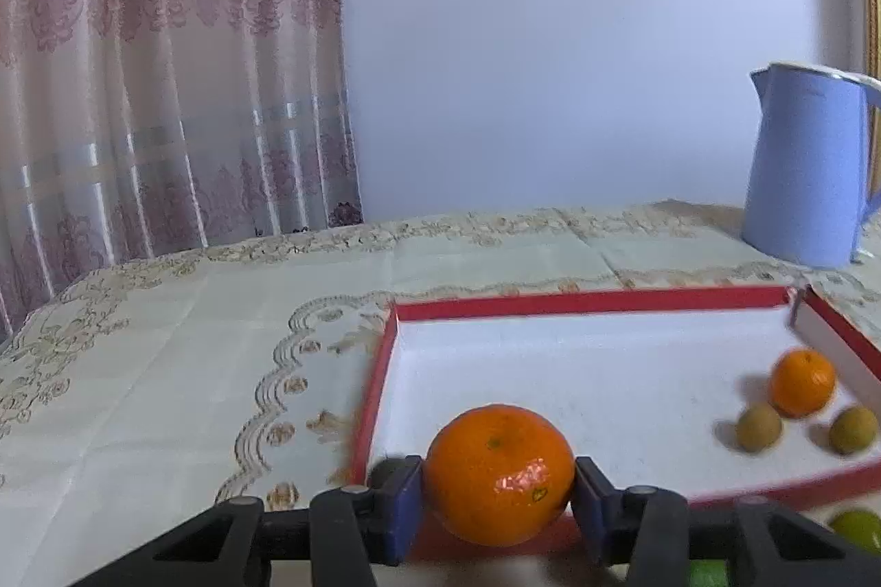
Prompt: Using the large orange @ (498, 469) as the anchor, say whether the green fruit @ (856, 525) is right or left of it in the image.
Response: Right

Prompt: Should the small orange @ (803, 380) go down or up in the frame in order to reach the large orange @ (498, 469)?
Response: Down

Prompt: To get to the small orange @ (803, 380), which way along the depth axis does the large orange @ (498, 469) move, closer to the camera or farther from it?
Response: Farther

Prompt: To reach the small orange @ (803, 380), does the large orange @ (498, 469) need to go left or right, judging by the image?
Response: Right

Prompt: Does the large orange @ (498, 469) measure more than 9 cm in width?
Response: No

